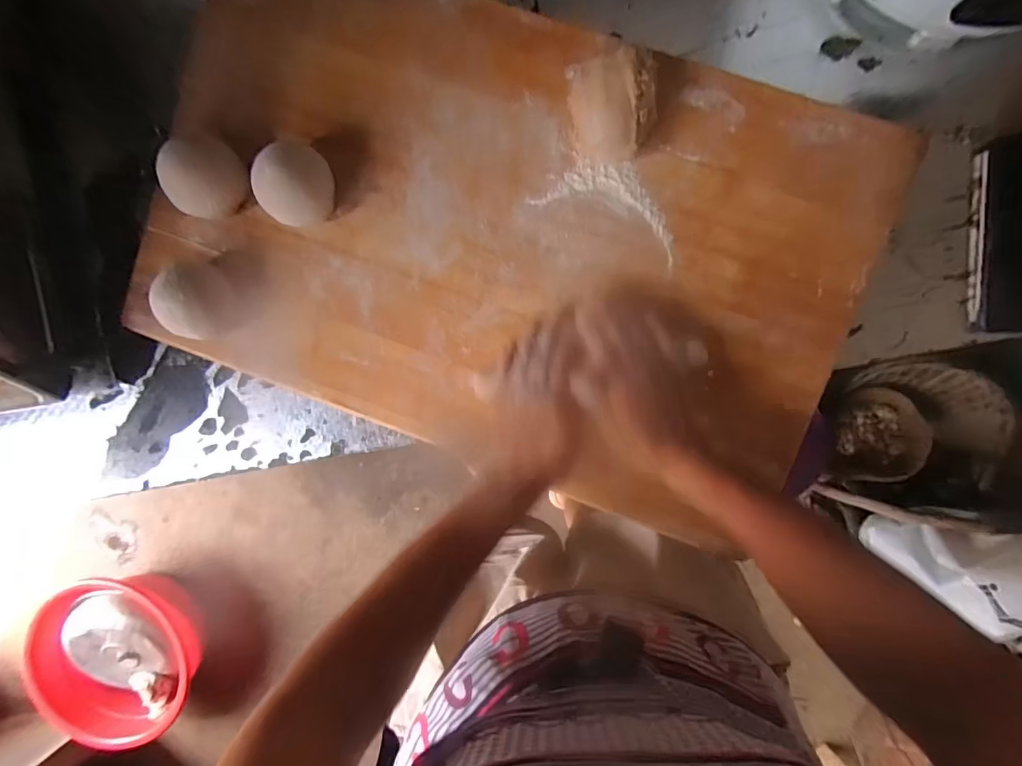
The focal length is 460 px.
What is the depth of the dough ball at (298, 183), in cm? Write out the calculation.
Endpoints: (292, 139), (293, 227)
Real size ≈ 8.1 cm
Apparent size = √((293 − 292)² + (227 − 139)²) = 88 px
Distance from the camera = focal length × real size ÷ apparent size = 460 × 8.1 ÷ 88 = 42.3 cm
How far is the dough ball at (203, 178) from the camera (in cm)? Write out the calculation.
Endpoints: (156, 178), (249, 178)
Real size ≈ 8.8 cm
Apparent size = 249 − 156 = 93 px
Distance from the camera = focal length × real size ÷ apparent size = 460 × 8.8 ÷ 93 = 43.5 cm
